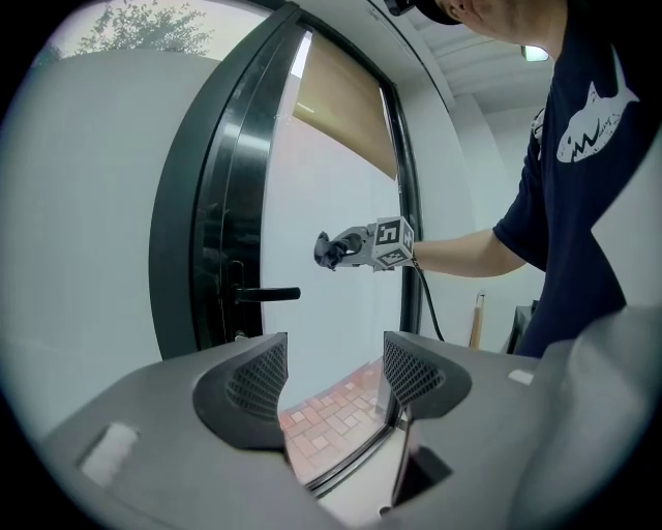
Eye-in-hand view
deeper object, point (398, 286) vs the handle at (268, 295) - Point (398, 286).
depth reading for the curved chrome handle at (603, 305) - Not in the image.
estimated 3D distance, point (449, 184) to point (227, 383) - 40.9 in.
